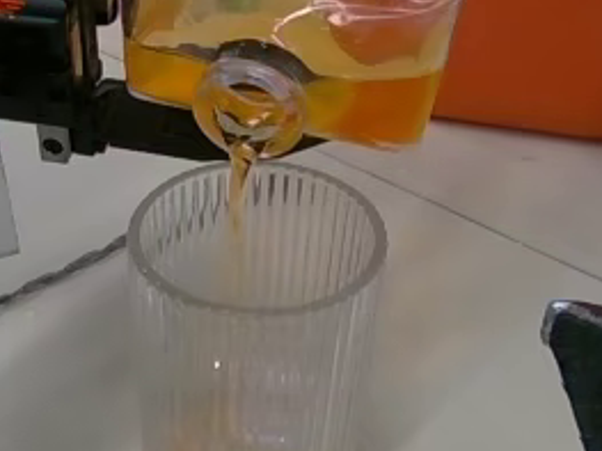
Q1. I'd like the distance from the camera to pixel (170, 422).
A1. It's 9.7 inches away.

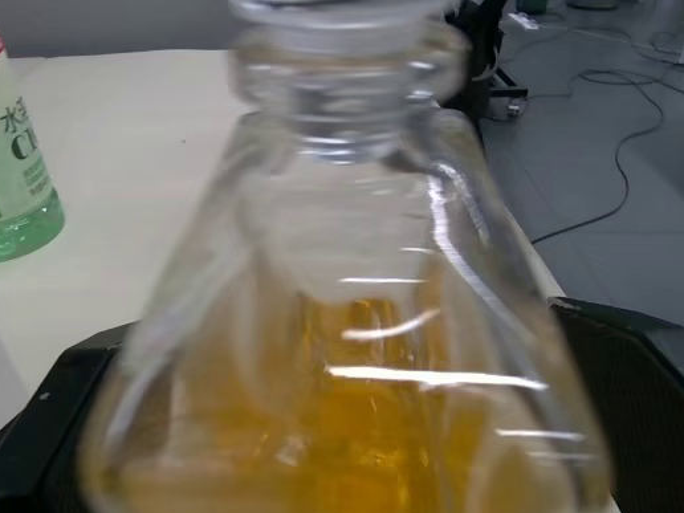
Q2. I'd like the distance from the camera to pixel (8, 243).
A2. It's 10.0 inches away.

